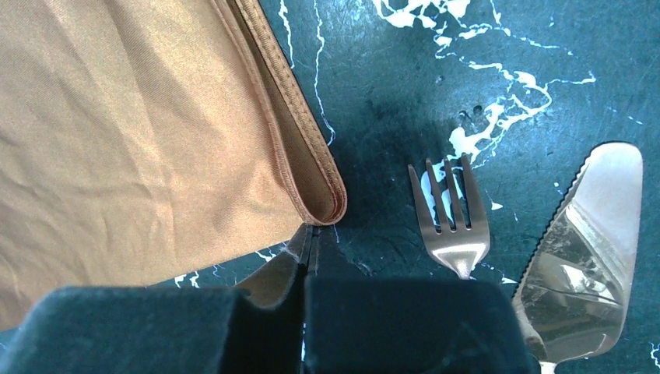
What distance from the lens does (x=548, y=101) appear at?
11.4 cm

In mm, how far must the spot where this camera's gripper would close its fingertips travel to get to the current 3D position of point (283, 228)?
19

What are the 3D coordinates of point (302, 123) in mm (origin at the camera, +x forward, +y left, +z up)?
(135, 11, 27)

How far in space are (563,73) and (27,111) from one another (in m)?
0.233

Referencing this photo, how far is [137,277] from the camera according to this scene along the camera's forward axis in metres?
0.204

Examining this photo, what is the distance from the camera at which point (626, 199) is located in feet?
0.400

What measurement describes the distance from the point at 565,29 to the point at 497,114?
0.031 meters

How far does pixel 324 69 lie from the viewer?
12.6 cm

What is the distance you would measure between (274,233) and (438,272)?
0.261ft

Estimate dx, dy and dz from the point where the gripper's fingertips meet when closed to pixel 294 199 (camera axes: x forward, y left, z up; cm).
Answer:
(0.0, 0.8, 1.3)

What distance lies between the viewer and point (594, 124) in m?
0.114

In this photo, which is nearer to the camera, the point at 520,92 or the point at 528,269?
the point at 520,92

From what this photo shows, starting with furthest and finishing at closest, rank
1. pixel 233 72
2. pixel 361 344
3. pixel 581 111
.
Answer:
pixel 233 72, pixel 581 111, pixel 361 344

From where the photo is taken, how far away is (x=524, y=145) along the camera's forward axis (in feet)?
0.400

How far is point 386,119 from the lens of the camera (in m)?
0.129

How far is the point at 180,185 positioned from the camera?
0.164 m

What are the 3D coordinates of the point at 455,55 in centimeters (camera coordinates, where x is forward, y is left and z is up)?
(11.4, -4.3, 4.6)

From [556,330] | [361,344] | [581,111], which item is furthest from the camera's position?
[556,330]

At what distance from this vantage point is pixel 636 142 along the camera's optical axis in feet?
0.373

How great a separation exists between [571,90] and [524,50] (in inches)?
0.84

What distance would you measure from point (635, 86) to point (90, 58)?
206mm

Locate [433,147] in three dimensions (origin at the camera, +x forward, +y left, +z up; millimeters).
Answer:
(130, -40, 17)

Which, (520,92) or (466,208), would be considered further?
(466,208)

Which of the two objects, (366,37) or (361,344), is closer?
(361,344)

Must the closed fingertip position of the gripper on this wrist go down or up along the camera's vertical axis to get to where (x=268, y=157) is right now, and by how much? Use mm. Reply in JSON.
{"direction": "up", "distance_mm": 32}

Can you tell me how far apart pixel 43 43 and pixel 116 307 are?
0.172 meters

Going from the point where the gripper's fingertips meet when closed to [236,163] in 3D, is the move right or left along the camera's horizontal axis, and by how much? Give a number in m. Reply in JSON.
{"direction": "left", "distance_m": 0.034}
